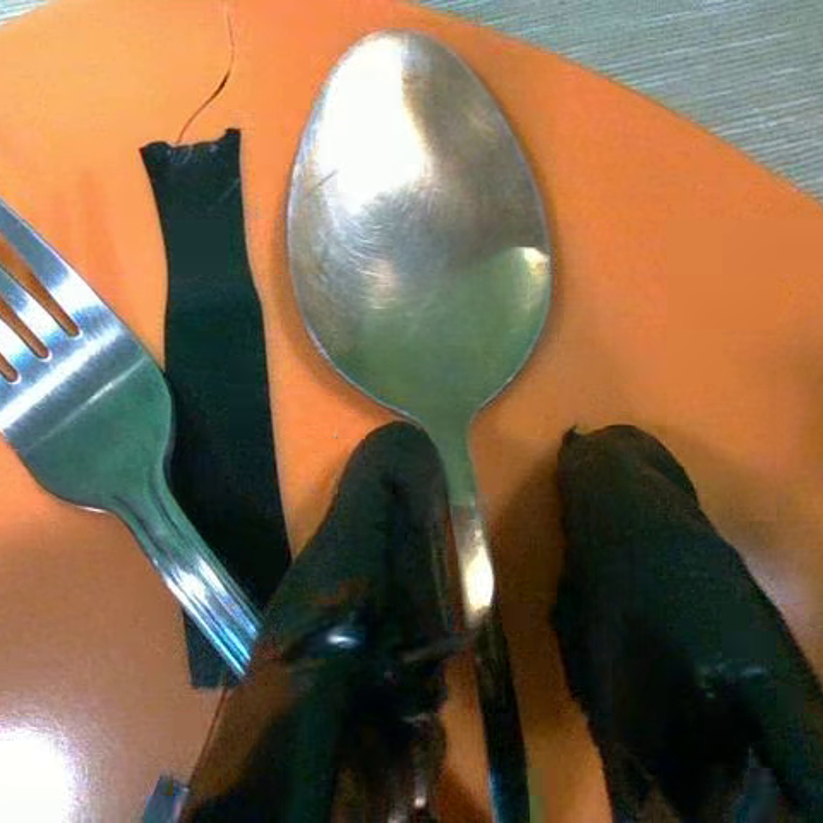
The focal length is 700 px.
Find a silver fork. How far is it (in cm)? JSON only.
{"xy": [83, 407], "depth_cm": 10.2}
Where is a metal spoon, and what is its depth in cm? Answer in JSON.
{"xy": [419, 247], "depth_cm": 10.6}
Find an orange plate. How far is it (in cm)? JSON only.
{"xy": [727, 318], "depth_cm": 10.5}
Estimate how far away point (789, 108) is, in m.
0.122
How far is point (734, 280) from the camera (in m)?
0.107
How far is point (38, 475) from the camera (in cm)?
9.9
